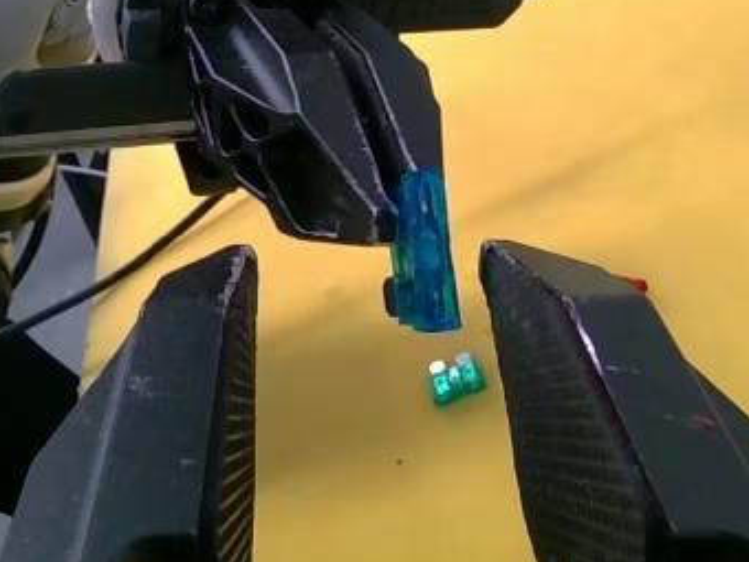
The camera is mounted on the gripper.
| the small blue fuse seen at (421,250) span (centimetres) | 1.8 |
